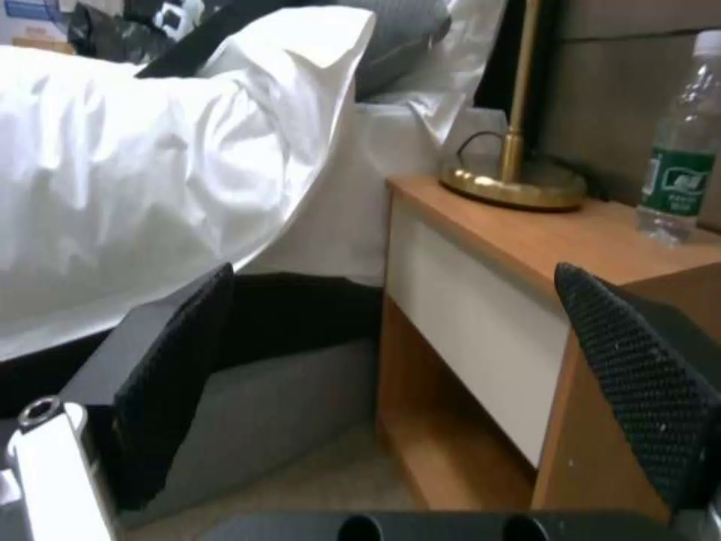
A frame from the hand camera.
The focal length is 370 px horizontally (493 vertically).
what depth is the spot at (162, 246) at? Somewhere near 46.7 cm.
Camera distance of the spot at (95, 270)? I'd say 45.9 cm.
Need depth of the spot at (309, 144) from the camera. Its depth is about 48.6 cm.
